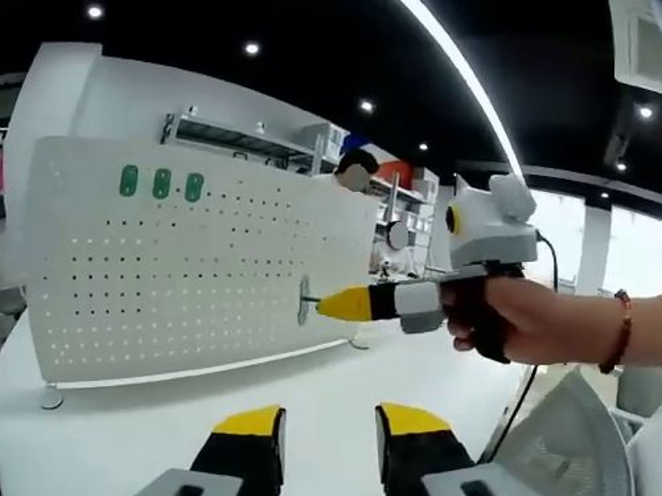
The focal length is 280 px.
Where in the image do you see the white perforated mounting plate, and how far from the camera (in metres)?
(186, 270), 0.391 metres

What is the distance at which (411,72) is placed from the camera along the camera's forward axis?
8.863 ft

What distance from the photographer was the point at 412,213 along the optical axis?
4.673 meters

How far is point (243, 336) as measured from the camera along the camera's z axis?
18.87 inches

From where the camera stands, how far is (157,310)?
362 mm

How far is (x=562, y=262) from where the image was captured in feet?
13.454

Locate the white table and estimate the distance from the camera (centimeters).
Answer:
[134, 429], 23.6 centimeters

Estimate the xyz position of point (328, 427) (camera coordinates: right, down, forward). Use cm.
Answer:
(-0.3, 25.7, 34.3)

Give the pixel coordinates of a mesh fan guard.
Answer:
[568, 462]

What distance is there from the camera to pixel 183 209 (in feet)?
1.227

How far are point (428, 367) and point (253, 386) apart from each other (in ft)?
1.344

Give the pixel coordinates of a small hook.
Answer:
[305, 299]

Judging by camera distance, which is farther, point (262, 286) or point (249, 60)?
point (249, 60)

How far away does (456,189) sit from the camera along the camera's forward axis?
1.968 m

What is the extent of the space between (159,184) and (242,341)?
12.28 inches

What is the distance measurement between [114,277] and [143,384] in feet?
0.596

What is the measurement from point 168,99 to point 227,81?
2.362ft

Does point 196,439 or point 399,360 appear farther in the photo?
point 399,360

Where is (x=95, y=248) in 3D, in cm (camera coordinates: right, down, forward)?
(-32.3, -1.0, 28.5)

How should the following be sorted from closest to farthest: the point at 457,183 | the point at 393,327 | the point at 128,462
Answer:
the point at 128,462
the point at 393,327
the point at 457,183

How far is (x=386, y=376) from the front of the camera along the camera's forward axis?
0.527 meters
